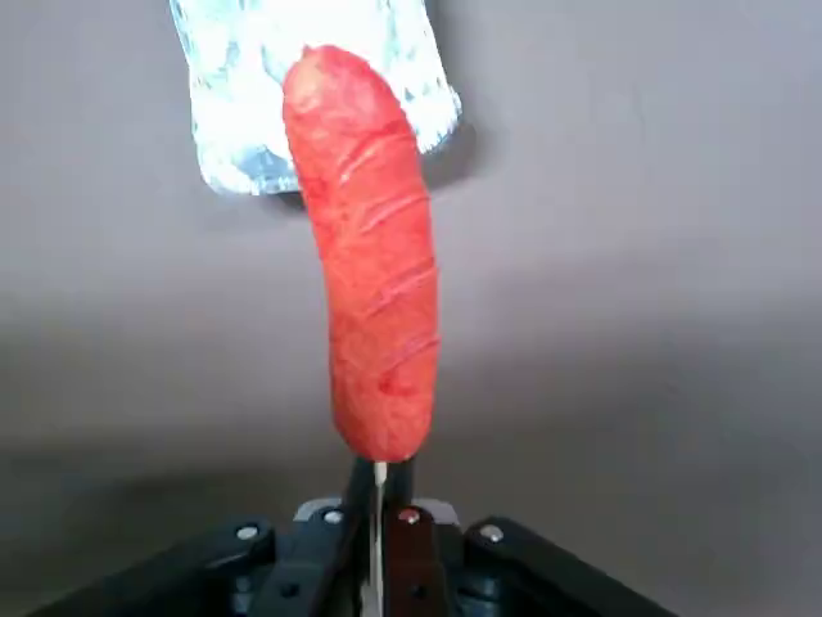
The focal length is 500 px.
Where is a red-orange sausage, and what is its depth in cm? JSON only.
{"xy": [352, 142], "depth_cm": 9.7}
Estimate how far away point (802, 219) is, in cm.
29.4
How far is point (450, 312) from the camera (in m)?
0.34
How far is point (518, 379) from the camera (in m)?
0.34
